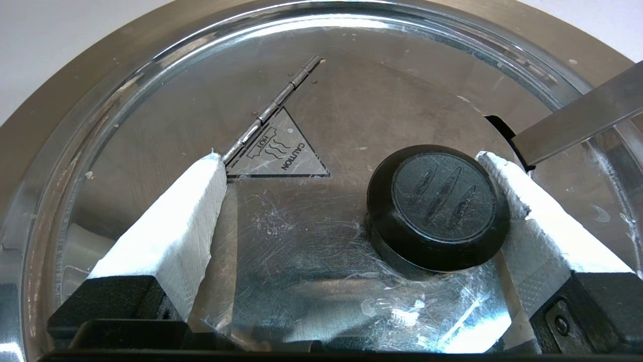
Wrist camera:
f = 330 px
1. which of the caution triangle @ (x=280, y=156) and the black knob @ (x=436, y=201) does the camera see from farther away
the caution triangle
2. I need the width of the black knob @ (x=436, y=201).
4 cm
